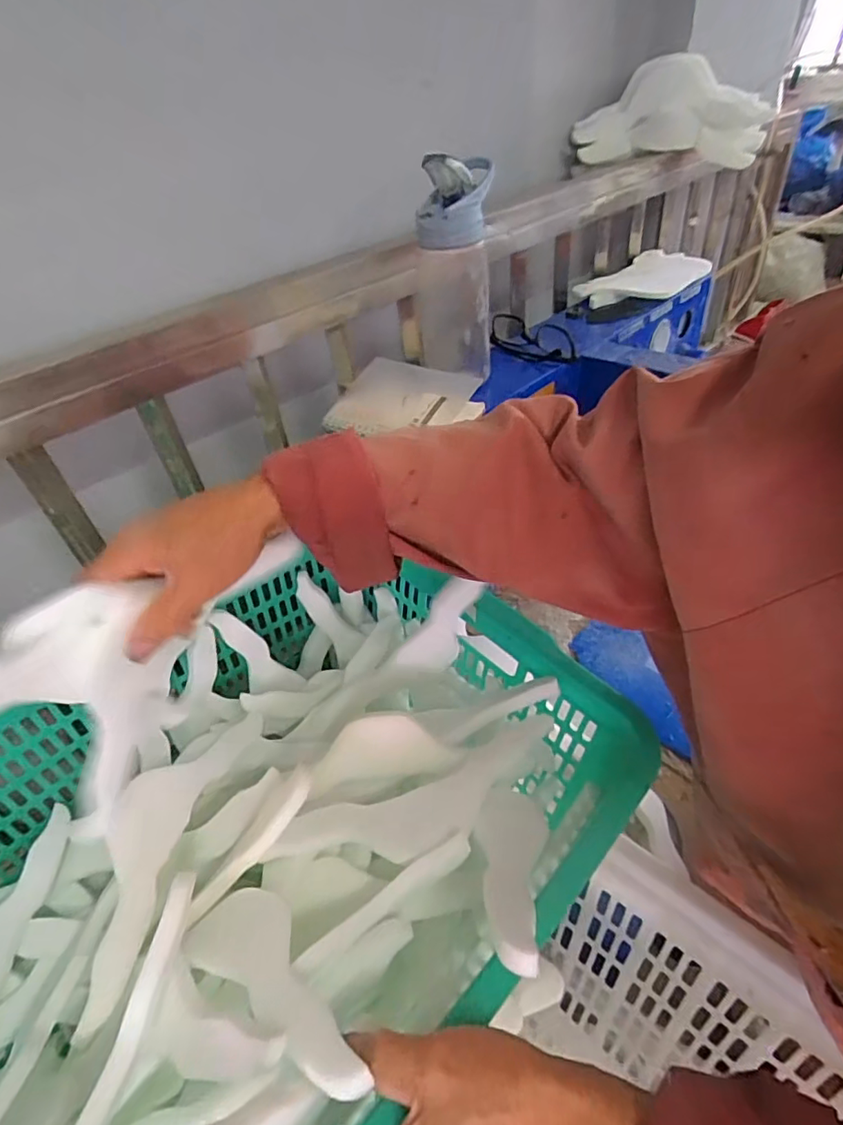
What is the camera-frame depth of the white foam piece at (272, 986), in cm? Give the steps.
Edge pixels: (198, 922), (371, 1089)
Physical span across the view ≈ 15.0 cm
Apparent span = sqrt((371 - 198)^2 + (1089 - 922)^2) = 240 px
Focal length ≈ 550 px
Depth = focal length * physical span / apparent span = 550 * 15.0 / 240 = 34.4 cm
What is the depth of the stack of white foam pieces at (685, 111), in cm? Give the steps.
Edge pixels: (572, 127), (766, 132)
Physical span across the view ≈ 30.2 cm
Apparent span = sqrt((766 - 572)^2 + (132 - 127)^2) = 194 px
Depth = focal length * physical span / apparent span = 550 * 30.2 / 194 = 85.6 cm
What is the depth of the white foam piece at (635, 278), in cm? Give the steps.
Edge pixels: (573, 288), (712, 271)
Physical span across the view ≈ 20.7 cm
Apparent span = sqrt((712 - 573)^2 + (288 - 271)^2) = 140 px
Depth = focal length * physical span / apparent span = 550 * 20.7 / 140 = 81.3 cm
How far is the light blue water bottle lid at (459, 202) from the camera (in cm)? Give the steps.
Edge pixels: (444, 154), (444, 251)
Physical span across the view ≈ 9.3 cm
Apparent span = 251 - 154 = 97 px
Depth = focal length * physical span / apparent span = 550 * 9.3 / 97 = 52.7 cm
